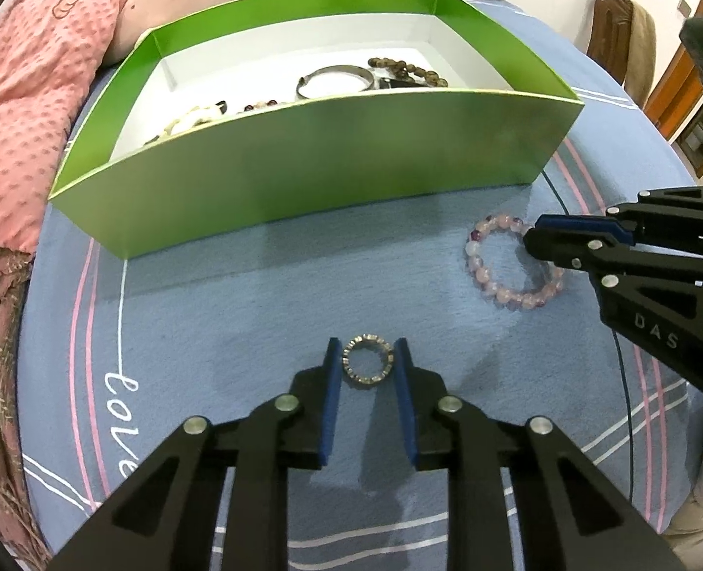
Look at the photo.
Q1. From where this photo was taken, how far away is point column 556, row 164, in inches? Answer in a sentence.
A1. Measured from the camera, point column 556, row 164 is 6.7 in away.

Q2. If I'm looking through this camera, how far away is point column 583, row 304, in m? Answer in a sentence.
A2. The depth of point column 583, row 304 is 0.136 m.

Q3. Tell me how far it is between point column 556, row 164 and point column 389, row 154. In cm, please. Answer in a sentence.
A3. The estimated distance from point column 389, row 154 to point column 556, row 164 is 14.5 cm.

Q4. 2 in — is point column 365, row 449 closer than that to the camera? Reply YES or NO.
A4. NO

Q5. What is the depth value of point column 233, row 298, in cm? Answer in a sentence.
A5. From the lens, point column 233, row 298 is about 14.2 cm away.

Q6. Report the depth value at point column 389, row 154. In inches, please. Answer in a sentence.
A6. The z-distance from the camera to point column 389, row 154 is 4.9 in.

